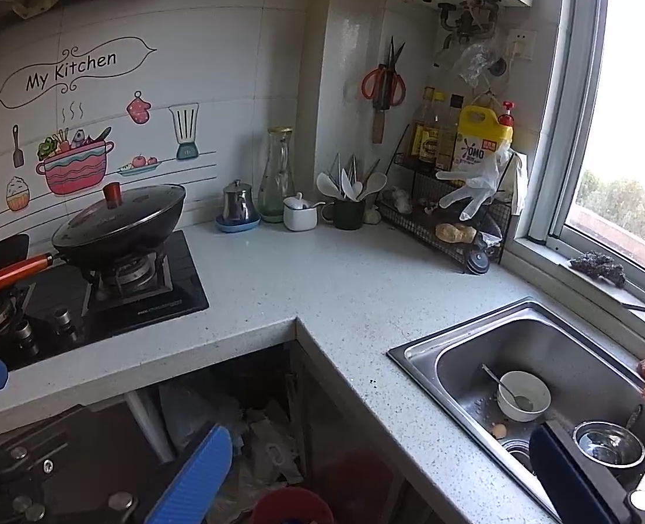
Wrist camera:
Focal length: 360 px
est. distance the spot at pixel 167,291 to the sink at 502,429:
29.2 in.
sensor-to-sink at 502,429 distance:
23.2 in.
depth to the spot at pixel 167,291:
26.7 in.
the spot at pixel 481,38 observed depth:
27.2 in.
